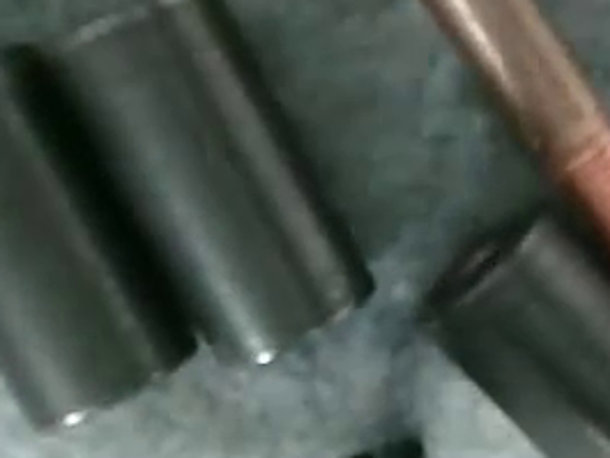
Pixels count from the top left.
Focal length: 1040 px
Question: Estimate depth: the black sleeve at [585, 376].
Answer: 10 cm.

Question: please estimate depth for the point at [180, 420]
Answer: 11 cm.

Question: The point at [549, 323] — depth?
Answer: 10 cm.

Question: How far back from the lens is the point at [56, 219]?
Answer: 10 cm.

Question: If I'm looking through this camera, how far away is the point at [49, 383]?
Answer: 10 cm.

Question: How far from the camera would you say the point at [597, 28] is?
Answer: 10 cm.

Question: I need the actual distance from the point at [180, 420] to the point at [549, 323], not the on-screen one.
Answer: 4 cm.

